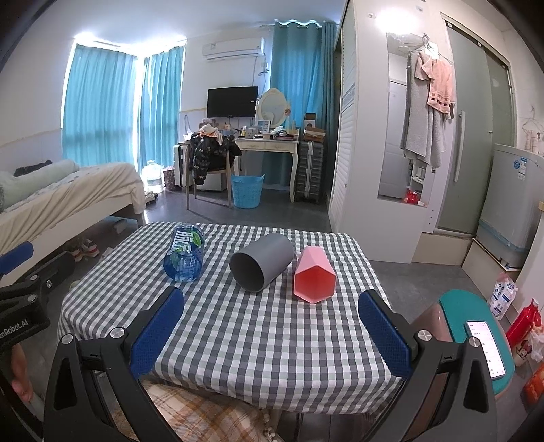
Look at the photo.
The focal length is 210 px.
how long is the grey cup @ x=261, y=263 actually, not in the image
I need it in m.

about 0.114m

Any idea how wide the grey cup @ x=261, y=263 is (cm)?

about 6.7cm

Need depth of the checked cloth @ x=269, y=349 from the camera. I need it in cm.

about 23.0cm

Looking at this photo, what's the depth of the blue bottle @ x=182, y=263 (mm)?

about 314mm

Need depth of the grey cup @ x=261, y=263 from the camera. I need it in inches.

about 11.8in

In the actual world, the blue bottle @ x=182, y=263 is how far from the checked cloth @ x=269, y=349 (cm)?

about 18.8cm

